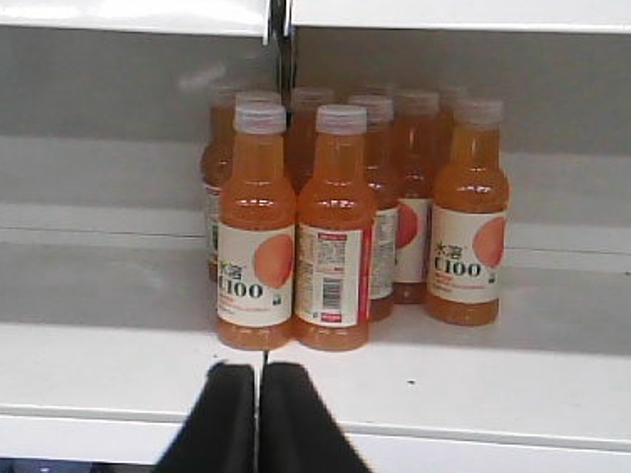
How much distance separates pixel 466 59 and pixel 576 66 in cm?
10.7

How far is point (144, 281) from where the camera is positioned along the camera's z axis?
79.4 cm

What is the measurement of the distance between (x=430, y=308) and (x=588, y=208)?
0.233 meters

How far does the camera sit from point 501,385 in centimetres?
64.0

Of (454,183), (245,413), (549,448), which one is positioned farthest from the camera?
(454,183)

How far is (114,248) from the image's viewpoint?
0.872 meters

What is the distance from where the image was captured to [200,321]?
71.4 cm

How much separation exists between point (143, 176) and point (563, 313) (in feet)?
1.431

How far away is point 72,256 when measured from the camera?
0.845 meters

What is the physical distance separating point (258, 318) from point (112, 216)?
0.287 metres

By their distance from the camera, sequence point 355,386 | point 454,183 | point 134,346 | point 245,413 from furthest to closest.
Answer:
point 454,183 → point 134,346 → point 355,386 → point 245,413

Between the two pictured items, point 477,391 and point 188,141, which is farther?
point 188,141

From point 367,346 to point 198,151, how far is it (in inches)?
11.68

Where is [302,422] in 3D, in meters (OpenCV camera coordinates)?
(-0.002, 0.022, 0.097)

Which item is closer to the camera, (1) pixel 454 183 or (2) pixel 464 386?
(2) pixel 464 386

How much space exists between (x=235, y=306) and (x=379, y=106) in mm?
205

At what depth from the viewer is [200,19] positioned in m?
0.474

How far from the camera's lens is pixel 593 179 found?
2.842 feet

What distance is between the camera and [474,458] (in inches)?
22.38

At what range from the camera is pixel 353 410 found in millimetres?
592

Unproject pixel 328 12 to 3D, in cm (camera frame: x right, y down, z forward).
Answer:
(0.7, -12.7, 46.6)

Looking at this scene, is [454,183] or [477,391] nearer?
[477,391]

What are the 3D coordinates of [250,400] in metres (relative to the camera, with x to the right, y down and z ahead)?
(-0.008, 0.020, 0.102)
